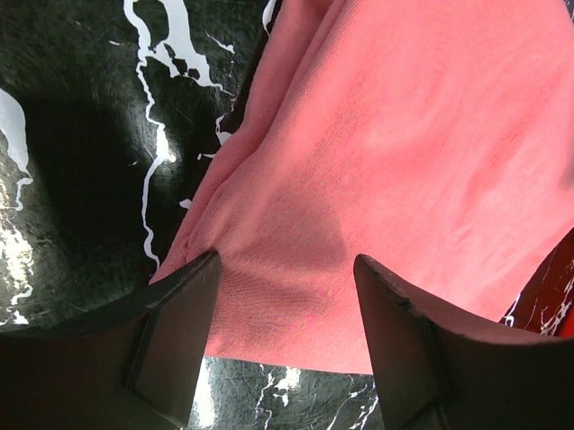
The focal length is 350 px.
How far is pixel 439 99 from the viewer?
0.15 metres

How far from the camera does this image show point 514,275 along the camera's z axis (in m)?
0.24

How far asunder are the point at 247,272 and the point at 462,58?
0.13m

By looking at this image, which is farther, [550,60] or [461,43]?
[550,60]

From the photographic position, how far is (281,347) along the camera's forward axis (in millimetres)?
165

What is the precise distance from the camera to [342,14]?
0.12 metres

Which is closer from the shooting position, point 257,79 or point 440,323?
point 440,323

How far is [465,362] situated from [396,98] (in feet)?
0.37

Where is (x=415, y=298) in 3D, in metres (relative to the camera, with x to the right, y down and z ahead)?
(0.035, 0.023, 0.095)

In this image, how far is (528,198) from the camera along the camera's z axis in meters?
0.21

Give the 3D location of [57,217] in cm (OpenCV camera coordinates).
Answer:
(-7.9, 0.1, 12.1)

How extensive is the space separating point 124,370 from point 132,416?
14 millimetres

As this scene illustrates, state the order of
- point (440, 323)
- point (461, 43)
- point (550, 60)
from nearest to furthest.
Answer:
point (440, 323)
point (461, 43)
point (550, 60)

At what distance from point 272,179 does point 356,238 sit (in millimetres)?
54

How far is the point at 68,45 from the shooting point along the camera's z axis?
0.10m

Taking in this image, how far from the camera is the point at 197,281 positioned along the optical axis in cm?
12.0

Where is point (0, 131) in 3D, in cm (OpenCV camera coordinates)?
(-8.6, -2.5, 10.5)

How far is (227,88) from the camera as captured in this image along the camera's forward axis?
5.22 inches

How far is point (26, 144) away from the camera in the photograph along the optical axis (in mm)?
109

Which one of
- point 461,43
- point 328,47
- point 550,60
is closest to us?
point 328,47

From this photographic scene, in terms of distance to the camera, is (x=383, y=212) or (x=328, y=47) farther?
(x=383, y=212)

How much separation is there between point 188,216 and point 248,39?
0.230 ft

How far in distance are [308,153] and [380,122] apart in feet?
0.11
